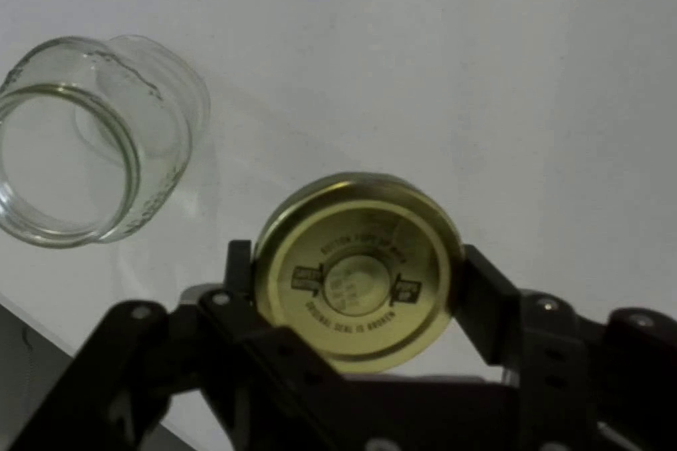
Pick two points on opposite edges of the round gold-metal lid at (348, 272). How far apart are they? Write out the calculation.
True size ~ 5.6 cm
Opposite edges: (262, 261), (450, 285)
Apparent size = sqrt((450 - 262)**2 + (285 - 261)**2) = 190 px
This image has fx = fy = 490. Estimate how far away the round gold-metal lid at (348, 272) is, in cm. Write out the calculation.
Depth = focal length * true size / apparent size = 490 * 5.6 / 190 = 14.4 cm
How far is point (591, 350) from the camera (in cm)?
11.3
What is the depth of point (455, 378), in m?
0.418
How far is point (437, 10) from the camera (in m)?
0.321
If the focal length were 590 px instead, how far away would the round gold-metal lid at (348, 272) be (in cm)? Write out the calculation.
Depth = focal length * true size / apparent size = 590 * 5.6 / 190 = 17.4 cm
